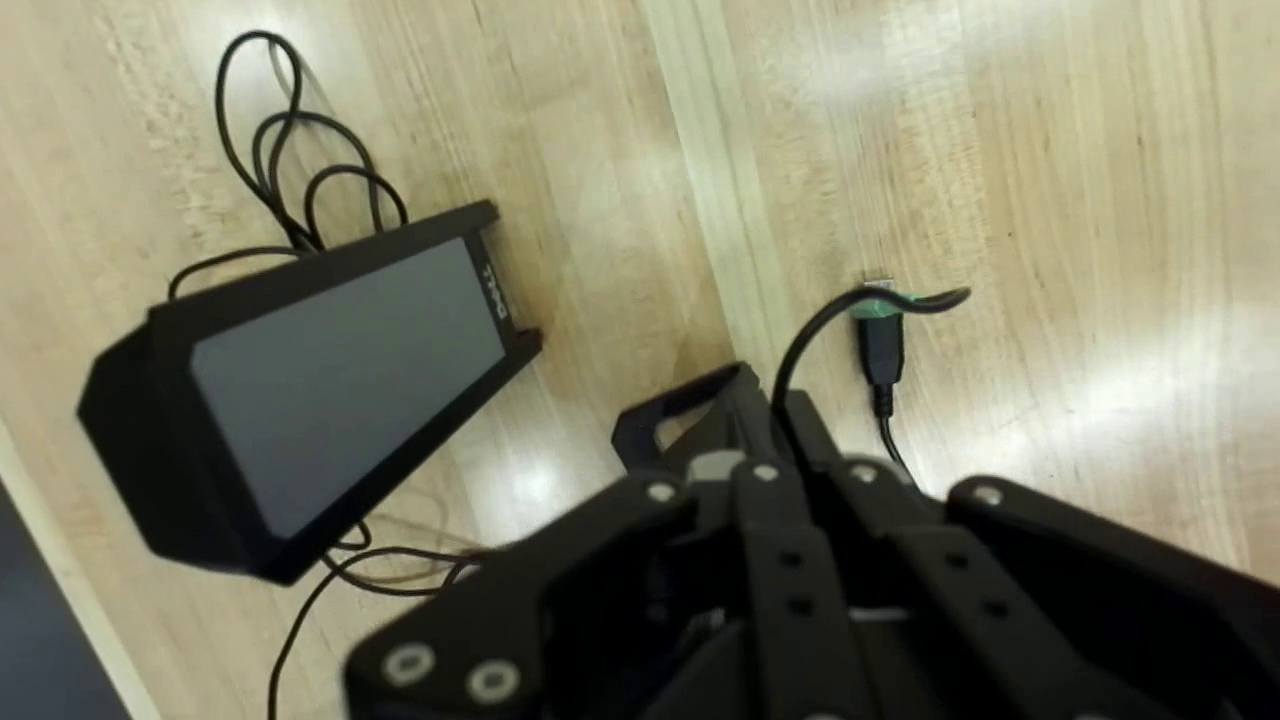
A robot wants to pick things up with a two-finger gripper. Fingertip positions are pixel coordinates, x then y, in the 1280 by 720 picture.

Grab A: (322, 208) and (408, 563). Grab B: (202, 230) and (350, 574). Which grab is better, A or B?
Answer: B

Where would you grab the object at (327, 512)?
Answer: [[200, 231], [319, 574]]

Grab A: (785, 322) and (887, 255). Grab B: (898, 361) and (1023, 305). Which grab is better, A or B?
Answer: A

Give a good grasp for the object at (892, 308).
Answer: [[818, 243], [935, 401]]

